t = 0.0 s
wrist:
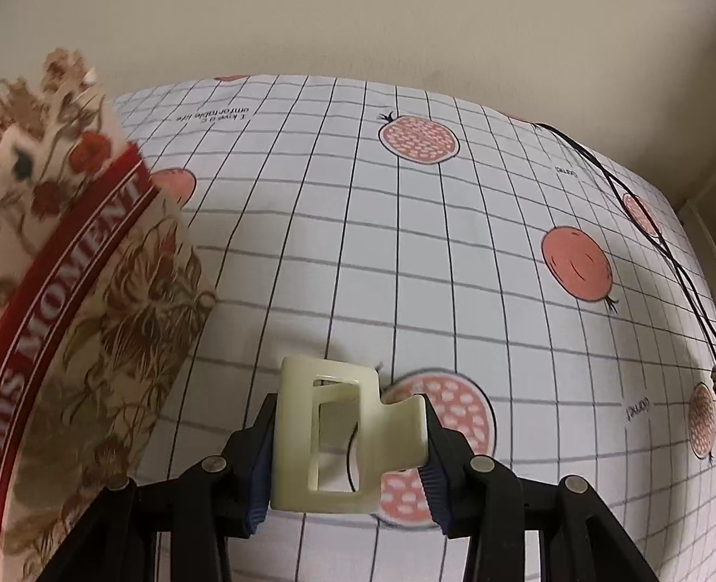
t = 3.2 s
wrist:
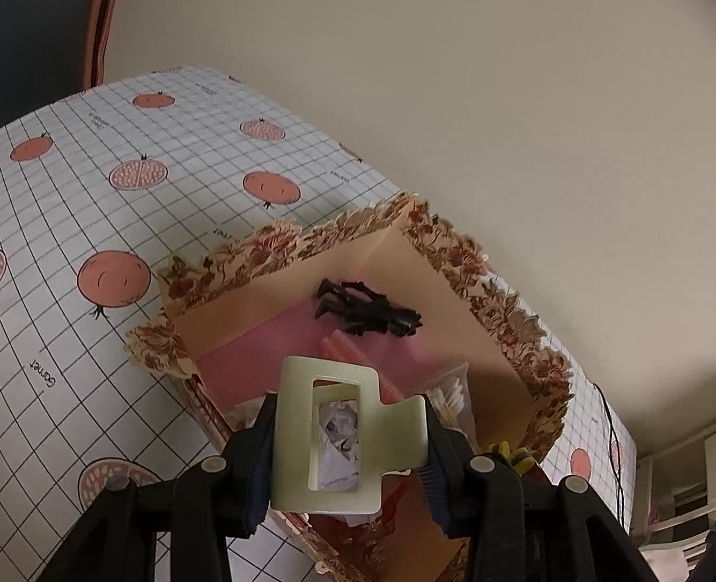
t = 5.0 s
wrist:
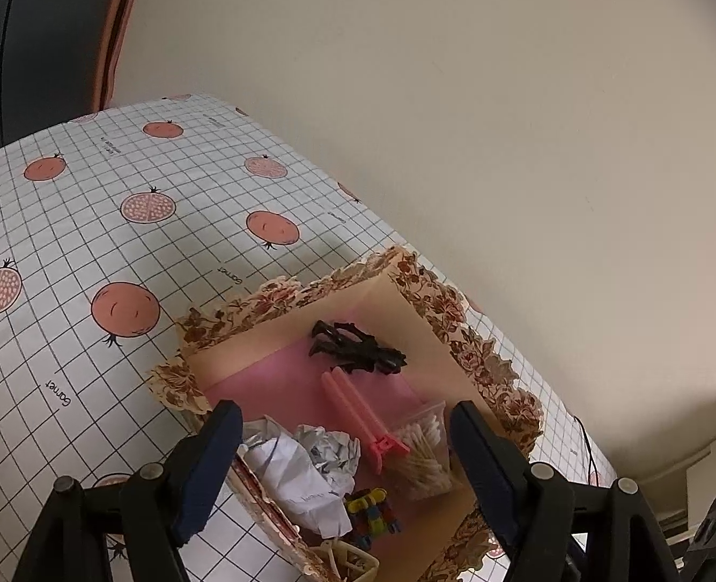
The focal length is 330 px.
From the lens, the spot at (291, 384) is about 29cm away.
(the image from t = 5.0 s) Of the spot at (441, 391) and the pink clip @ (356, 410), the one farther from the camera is the spot at (441, 391).
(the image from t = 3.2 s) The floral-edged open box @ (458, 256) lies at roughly 28cm from the camera.
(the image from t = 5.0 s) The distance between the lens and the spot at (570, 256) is 45cm.
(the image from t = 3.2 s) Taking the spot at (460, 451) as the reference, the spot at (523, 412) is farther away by 18cm.
